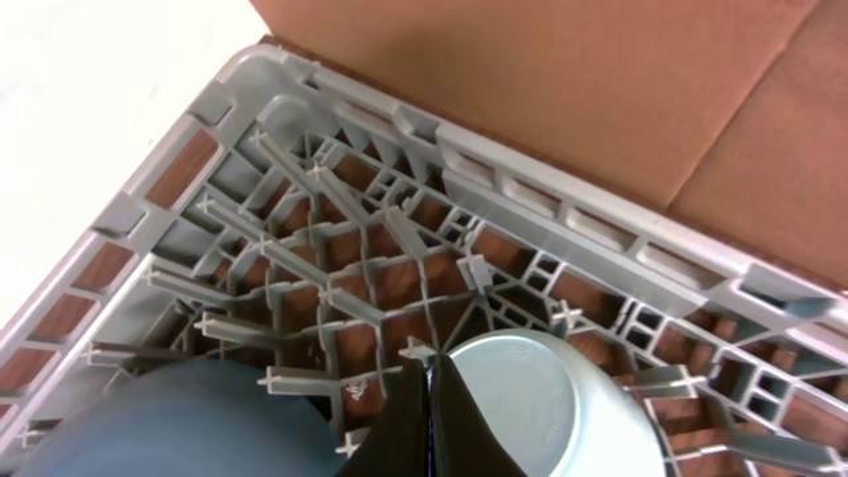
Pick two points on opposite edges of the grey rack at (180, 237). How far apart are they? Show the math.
Actual size ≈ 38.3 cm
Edge pixels: (64, 257), (763, 262)
Apparent size = sqrt((763 - 64)^2 + (262 - 257)^2) = 699 px
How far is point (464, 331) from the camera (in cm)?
28.5
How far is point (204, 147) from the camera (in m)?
0.314
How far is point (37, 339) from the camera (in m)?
0.276
